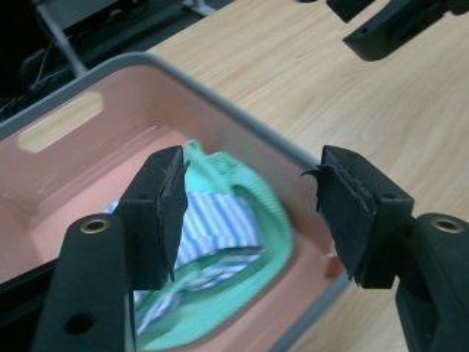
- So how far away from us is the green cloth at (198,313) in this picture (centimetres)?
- about 22.1 cm
